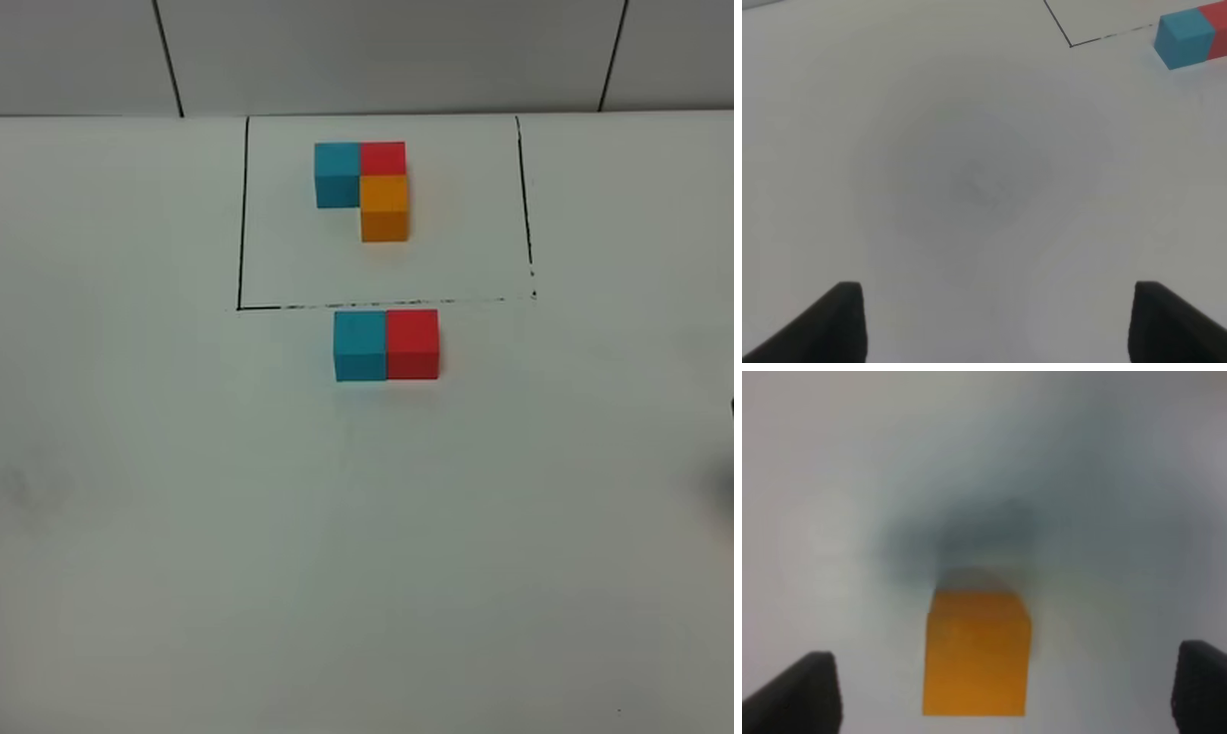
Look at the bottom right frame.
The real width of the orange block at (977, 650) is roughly 0.04 m.
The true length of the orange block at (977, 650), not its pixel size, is 0.05 m.
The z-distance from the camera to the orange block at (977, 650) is 0.17 m.
